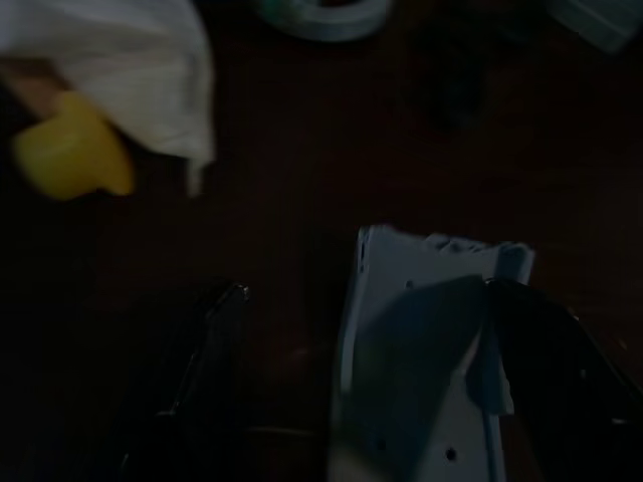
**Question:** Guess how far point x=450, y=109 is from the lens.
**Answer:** 168mm

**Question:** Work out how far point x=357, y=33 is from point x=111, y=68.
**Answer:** 99mm

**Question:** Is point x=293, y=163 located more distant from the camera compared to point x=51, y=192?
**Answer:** yes

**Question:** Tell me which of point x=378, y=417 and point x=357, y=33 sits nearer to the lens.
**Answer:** point x=378, y=417

